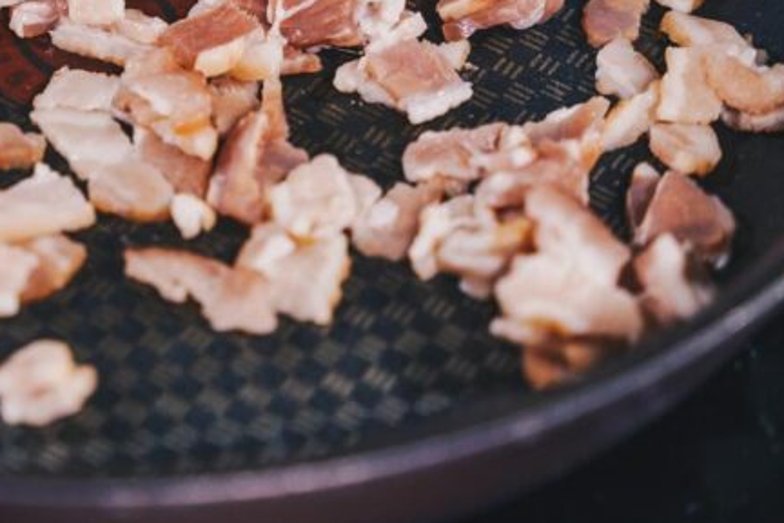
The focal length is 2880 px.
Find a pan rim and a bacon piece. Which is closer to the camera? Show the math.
Pan rim: pixel (441, 427), depth ~ 41.8 cm
Bacon piece: pixel (205, 287), depth ~ 47.2 cm
Comparison: 41.8 < 47.2
Closer to the camera: pan rim
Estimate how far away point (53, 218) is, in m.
0.480
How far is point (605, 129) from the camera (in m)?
0.497
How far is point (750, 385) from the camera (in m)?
0.473
